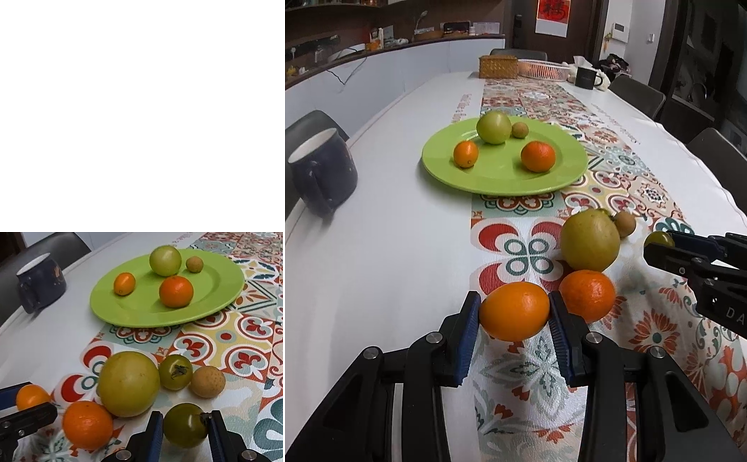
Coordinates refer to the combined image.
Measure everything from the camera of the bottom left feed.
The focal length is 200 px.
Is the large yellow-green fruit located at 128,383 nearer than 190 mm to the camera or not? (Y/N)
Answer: Y.
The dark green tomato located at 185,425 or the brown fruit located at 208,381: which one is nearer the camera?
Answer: The dark green tomato, it seems.
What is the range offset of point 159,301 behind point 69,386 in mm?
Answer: 54 mm behind.
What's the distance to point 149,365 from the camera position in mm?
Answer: I'd say 149 mm.
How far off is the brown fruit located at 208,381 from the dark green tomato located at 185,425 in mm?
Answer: Just about 51 mm.
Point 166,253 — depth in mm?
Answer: Point 166,253 sits about 280 mm away.
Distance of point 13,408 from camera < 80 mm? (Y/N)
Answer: N.
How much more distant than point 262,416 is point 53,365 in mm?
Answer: Estimated 106 mm.
